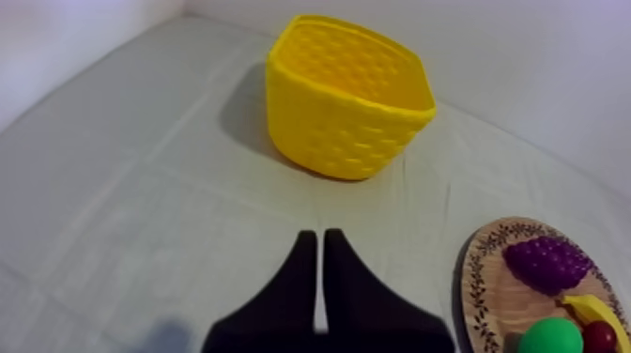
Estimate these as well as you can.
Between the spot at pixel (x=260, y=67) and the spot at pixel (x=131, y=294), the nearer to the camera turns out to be the spot at pixel (x=131, y=294).
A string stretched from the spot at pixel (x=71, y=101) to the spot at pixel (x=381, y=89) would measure 46cm.
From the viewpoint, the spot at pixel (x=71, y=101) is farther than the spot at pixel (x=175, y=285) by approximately 13cm.
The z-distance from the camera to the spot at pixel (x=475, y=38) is 61cm.
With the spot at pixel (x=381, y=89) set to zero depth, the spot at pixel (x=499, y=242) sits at -11cm.
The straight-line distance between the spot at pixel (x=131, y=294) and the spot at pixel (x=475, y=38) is 68cm.
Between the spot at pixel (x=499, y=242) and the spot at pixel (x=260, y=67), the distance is 46cm.
